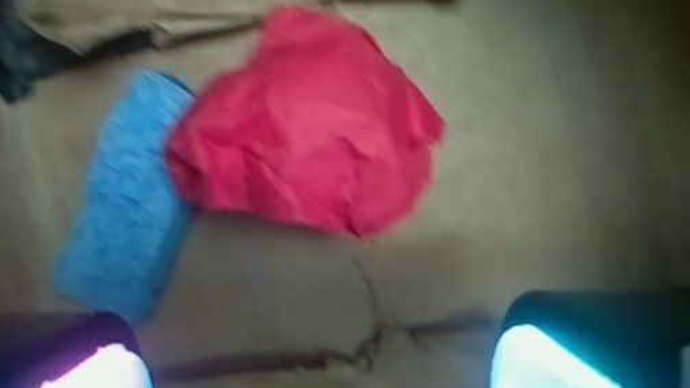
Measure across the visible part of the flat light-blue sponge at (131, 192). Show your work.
Actual size ≈ 2.9 cm
Opposite edges: (87, 178), (190, 212)
Size in the image = √((190 - 87)² + (212 - 178)²) = 108 px
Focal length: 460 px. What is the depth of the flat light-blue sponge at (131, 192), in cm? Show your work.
Depth = focal length × actual size / size in the image = 460 × 2.9 / 108 = 12.4 cm
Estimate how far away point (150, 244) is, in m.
0.123
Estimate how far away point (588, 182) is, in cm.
13.0
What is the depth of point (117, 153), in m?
0.118
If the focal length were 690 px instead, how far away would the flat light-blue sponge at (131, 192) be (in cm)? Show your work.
Depth = focal length × actual size / size in the image = 690 × 2.9 / 108 = 18.5 cm
